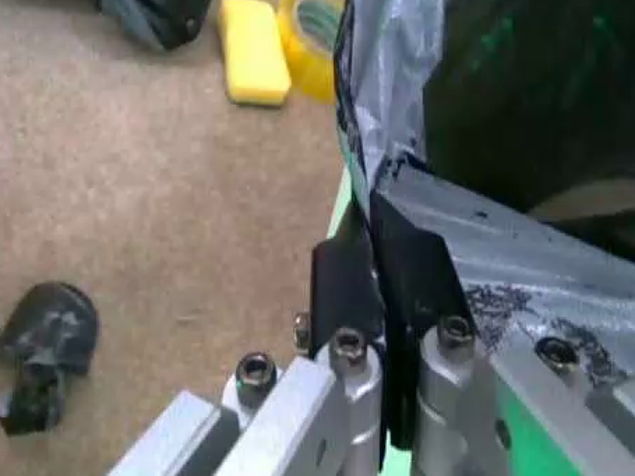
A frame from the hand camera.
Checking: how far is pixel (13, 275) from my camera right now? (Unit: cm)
34.3 cm
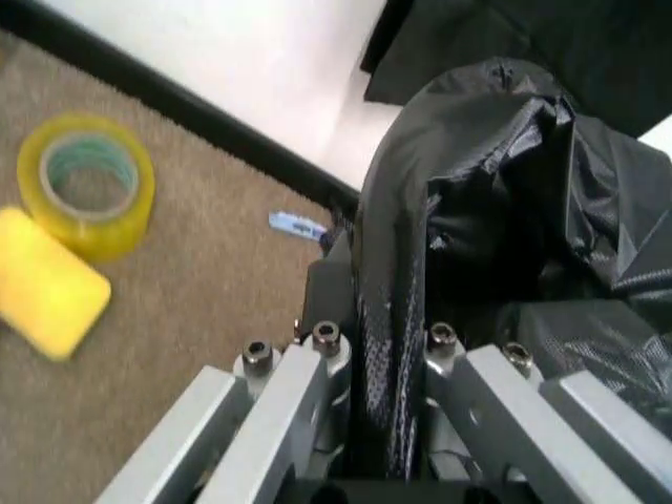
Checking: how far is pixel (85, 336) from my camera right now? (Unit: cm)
34.3 cm
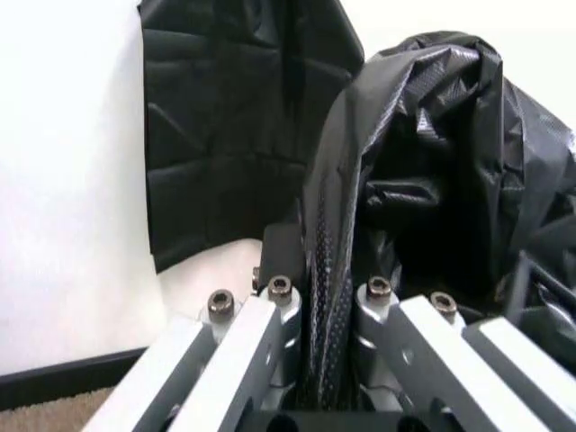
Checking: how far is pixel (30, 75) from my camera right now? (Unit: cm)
32.6 cm
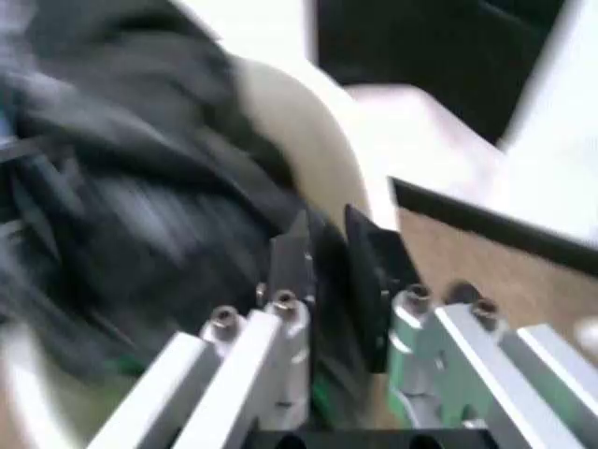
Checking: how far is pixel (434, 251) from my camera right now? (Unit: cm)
56.9 cm
